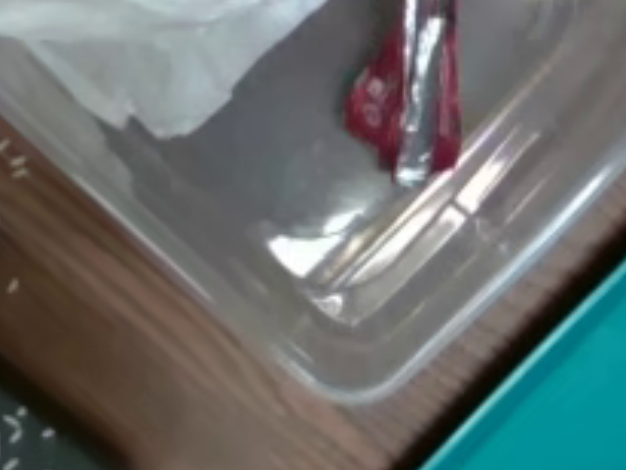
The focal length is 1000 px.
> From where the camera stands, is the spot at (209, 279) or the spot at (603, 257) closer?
The spot at (209, 279) is nearer.
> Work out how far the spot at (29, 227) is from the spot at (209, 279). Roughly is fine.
Around 5 inches, point to point.
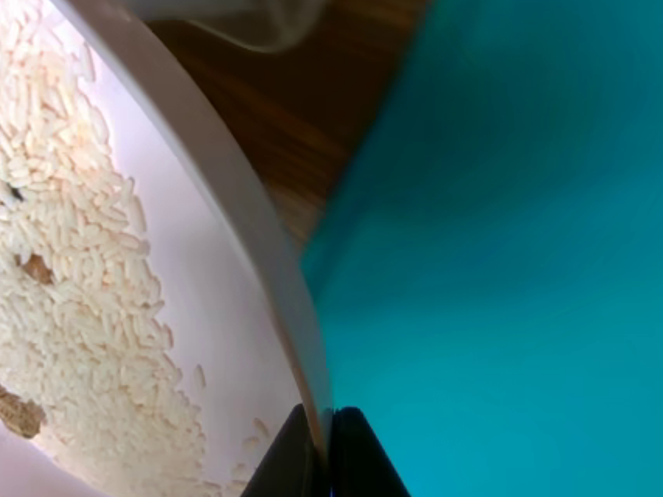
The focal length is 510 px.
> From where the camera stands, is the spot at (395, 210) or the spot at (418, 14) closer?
The spot at (418, 14) is nearer.
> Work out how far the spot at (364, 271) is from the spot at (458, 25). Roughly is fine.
Around 4 inches, point to point.
